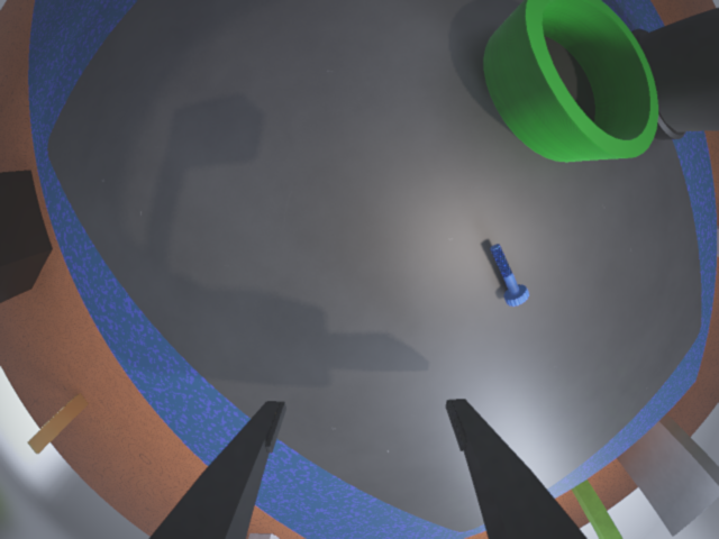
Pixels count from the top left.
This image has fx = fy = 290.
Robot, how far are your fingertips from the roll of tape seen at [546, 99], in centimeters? 16.4 centimeters.
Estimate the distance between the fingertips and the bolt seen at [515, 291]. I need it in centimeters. 9.9 centimeters.
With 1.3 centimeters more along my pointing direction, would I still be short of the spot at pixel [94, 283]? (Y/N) Y.
